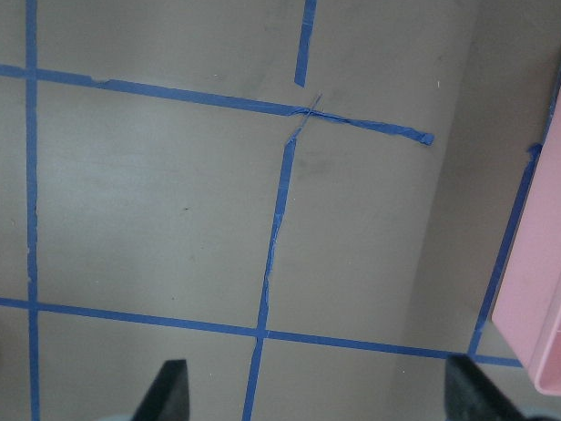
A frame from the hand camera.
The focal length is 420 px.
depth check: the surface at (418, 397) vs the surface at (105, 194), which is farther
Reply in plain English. The surface at (418, 397), by depth.
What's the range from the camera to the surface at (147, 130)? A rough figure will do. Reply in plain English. The surface at (147, 130) sits about 40 centimetres away.
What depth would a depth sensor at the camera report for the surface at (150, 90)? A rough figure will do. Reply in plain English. Looks like 39 centimetres.
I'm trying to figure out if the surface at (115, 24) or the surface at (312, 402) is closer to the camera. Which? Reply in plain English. The surface at (115, 24) is closest.
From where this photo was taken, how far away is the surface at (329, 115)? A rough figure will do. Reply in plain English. Somewhere near 40 centimetres.
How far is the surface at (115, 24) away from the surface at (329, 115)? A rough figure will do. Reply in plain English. approx 21 centimetres
